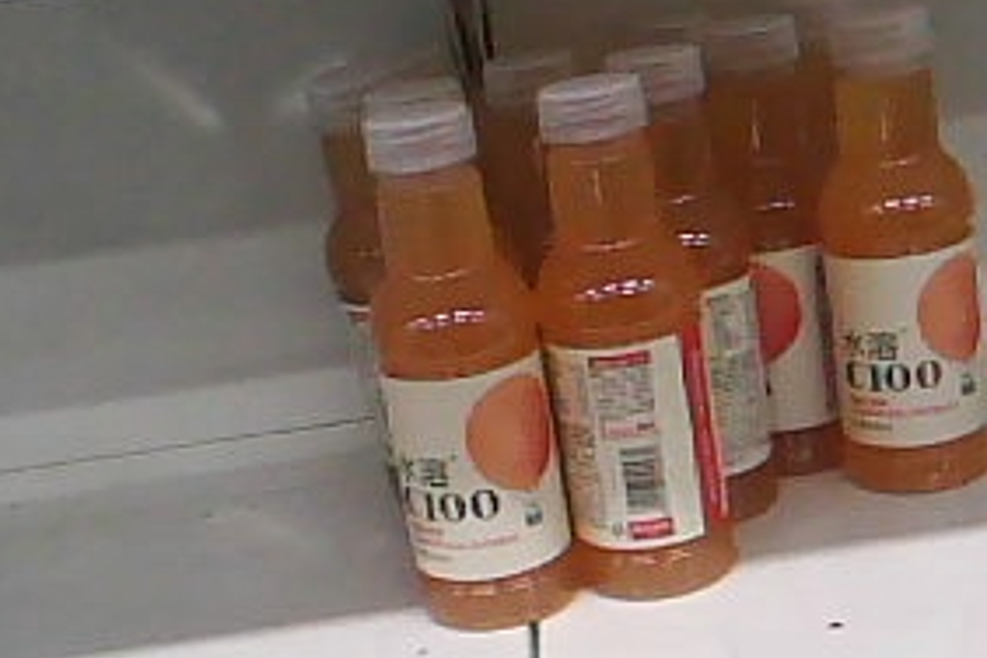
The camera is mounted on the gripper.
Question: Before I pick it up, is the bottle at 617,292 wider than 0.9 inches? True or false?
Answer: True

